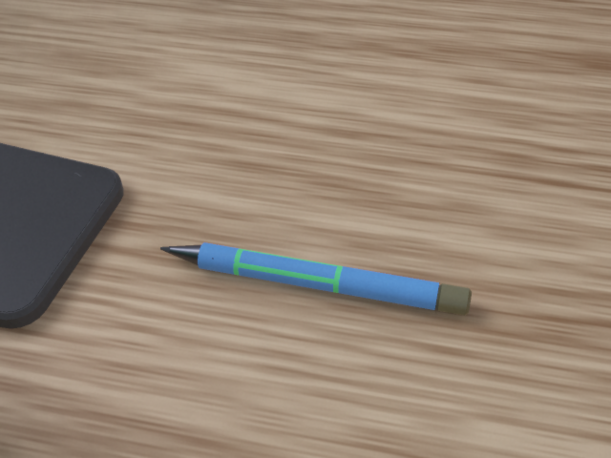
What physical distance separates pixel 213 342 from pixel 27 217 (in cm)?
8.7

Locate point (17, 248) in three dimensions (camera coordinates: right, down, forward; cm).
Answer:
(-10.1, 0.7, 28.3)

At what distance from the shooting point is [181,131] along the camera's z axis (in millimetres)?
334

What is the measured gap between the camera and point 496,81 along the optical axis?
35.0 cm

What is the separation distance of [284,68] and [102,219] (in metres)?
0.114

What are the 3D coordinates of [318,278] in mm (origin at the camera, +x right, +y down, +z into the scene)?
(4, 16, 271)

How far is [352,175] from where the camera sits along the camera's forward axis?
1.030 feet

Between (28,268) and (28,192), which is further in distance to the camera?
(28,192)

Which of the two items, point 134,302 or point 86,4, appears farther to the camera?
point 86,4

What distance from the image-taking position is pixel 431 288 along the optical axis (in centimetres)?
26.5

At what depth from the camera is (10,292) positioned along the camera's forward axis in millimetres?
270

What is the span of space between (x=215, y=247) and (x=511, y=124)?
0.135m

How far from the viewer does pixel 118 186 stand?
304 mm

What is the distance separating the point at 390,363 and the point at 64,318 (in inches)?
4.33

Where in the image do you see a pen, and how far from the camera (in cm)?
[326,277], 27.0 cm

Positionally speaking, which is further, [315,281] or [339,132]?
[339,132]

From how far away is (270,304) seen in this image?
0.898ft

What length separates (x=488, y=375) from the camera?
0.829ft
